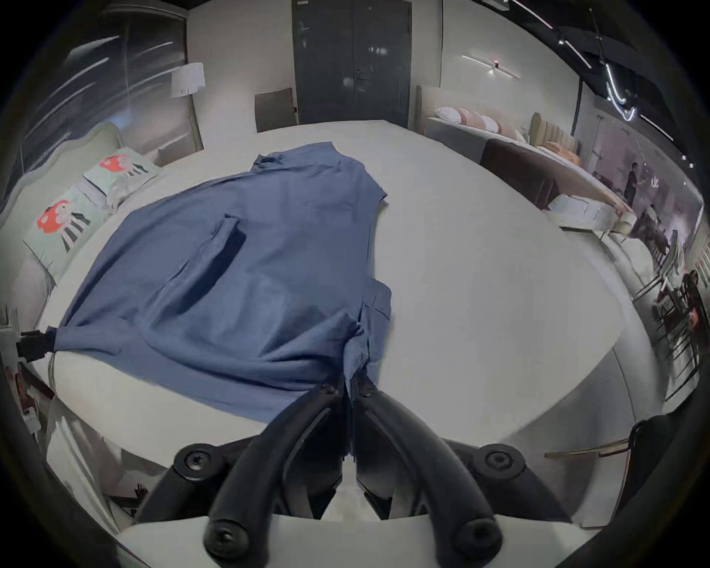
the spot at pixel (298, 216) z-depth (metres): 0.237
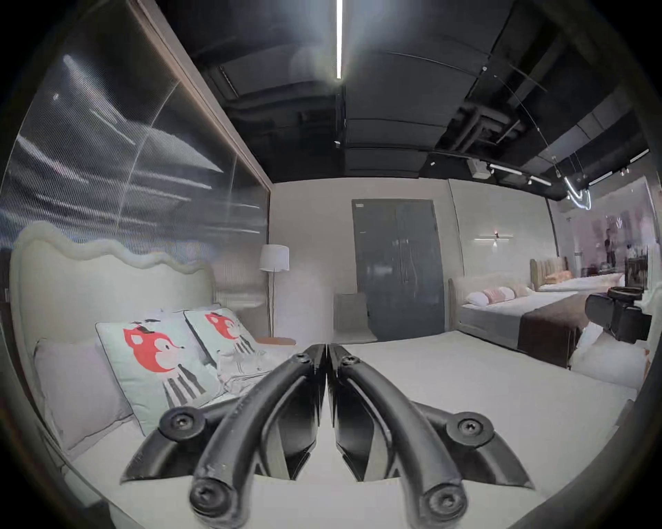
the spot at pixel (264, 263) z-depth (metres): 2.218
